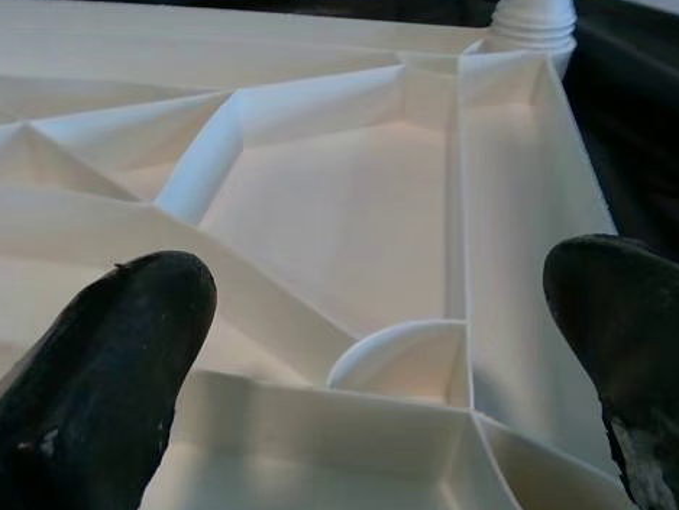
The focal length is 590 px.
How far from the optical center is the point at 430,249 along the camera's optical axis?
23.7 cm

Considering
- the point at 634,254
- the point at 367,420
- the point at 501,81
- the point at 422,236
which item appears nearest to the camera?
the point at 634,254

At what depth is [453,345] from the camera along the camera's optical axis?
17.2 centimetres

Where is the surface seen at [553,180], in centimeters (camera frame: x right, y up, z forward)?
(10.5, 3.7, 28.5)

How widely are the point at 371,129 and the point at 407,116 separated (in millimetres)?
24

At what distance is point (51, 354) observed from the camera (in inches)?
2.66

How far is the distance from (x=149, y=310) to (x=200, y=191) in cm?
18.7

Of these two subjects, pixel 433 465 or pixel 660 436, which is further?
pixel 433 465

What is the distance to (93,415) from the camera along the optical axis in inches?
2.52

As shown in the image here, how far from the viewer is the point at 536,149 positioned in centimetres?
31.3

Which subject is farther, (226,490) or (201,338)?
(226,490)

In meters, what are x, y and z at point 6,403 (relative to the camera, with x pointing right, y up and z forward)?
(-0.035, -0.016, 0.062)

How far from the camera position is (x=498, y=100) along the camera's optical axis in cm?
35.7

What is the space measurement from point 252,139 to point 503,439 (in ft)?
0.692

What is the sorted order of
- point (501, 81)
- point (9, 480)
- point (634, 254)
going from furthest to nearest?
point (501, 81)
point (634, 254)
point (9, 480)

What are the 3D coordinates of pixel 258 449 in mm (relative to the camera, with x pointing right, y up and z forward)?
(-22, -52, 160)

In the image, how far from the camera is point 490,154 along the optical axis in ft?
1.012

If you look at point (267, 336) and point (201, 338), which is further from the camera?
point (267, 336)

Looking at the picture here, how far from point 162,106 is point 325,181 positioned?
93 mm

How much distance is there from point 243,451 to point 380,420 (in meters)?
0.039

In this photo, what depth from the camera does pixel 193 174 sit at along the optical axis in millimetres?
256

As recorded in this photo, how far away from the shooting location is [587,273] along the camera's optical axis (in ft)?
0.298
